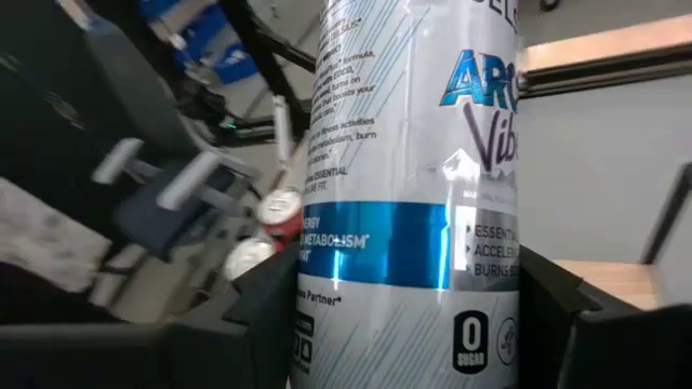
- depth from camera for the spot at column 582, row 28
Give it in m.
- 2.103 metres
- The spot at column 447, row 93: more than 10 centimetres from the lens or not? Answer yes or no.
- no
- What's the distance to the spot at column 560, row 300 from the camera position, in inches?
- 2.6 inches
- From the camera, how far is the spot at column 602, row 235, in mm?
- 399 millimetres
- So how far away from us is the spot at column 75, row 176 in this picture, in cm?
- 187.2 centimetres
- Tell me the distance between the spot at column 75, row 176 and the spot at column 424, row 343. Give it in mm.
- 2340 millimetres
